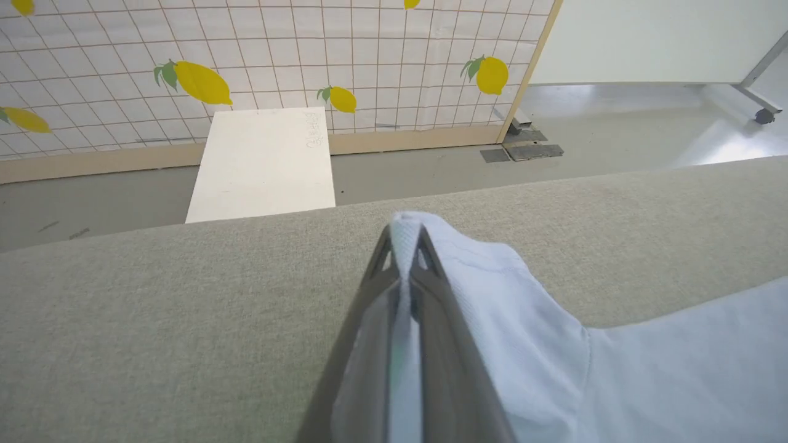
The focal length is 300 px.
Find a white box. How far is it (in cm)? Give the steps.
Position in the image: (261, 162)
Edges: (199, 167), (330, 155)
Size in the image = √((330 - 199)² + (167 - 155)²) = 132 px
True size ≈ 22.6 cm
Depth = focal length · true size / size in the image = 300 · 22.6 / 132 = 51.4 cm
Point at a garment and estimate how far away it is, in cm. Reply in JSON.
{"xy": [615, 370], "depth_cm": 14.4}
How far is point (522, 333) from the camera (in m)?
0.148
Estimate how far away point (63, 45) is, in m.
0.453
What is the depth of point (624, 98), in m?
1.066
